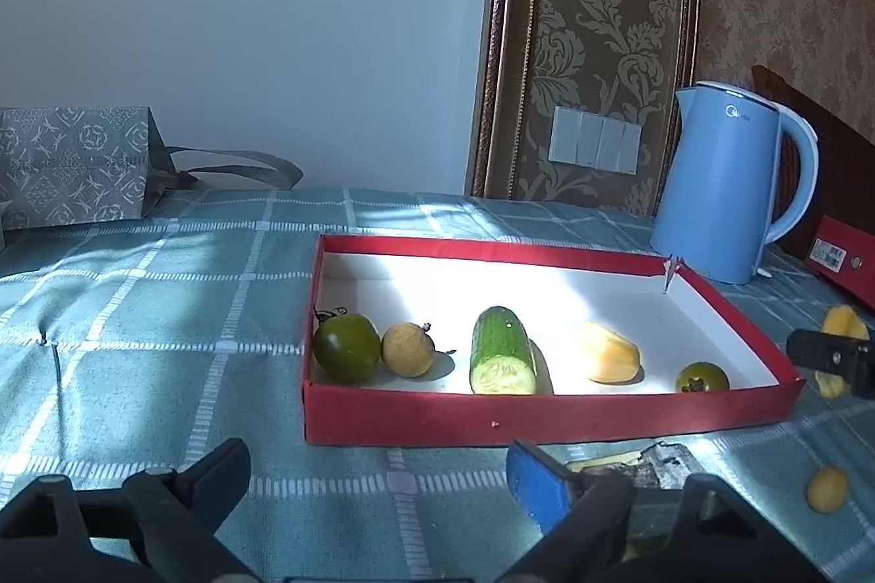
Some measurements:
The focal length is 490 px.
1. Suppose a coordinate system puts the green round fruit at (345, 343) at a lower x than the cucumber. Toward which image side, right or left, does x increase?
Right.
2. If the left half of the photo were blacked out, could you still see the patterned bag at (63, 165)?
No.
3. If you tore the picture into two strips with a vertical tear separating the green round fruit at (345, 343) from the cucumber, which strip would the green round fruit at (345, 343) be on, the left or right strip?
Left.
